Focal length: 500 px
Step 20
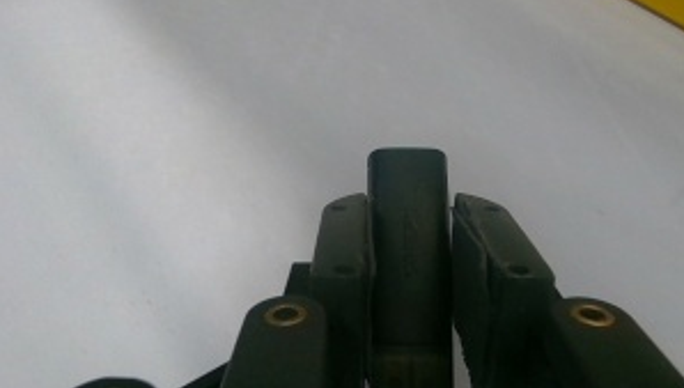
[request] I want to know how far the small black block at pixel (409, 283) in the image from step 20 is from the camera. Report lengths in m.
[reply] 0.090
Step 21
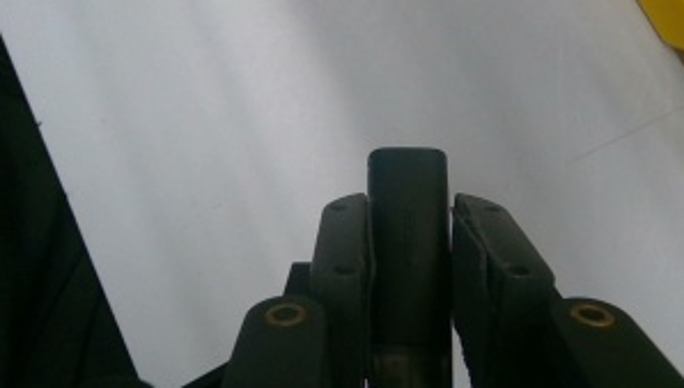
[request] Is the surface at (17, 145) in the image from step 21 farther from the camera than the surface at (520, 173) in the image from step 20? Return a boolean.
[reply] true
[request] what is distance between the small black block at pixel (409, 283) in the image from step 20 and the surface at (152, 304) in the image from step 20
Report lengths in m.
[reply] 0.073
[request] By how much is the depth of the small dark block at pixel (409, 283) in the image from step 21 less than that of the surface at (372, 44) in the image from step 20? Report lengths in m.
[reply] 0.087
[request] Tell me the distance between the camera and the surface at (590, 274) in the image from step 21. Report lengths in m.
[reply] 0.208
